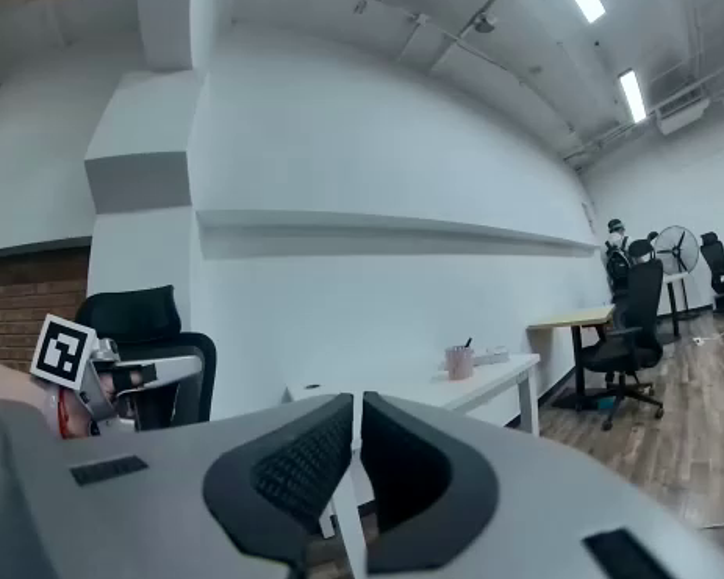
In three-dimensional space, how far apart are the table at <490, 385> and the pen holder at <460, 362>? No need to be exact.

0.12 m

In three-dimensional space, how far apart are the point at <448, 166> and the point at <455, 359>? No need to be exact.

1.36 m

In three-dimensional space, how far apart are the point at <340, 237> and the point at <557, 188>? No need to be exact.

3.25 m

In three-dimensional space, how far apart are the point at <473, 215> and the point at <194, 274>? No need to be exact.

1.61 m

Which is farther from the spot the photo was taken from, the point at <332, 387> or the pen holder at <460, 362>?

the point at <332, 387>

distance from camera to the table at <490, 385>? No need to be exact.

0.64 m

distance from camera to the point at <455, 359>? No need to be exact.

0.74 m

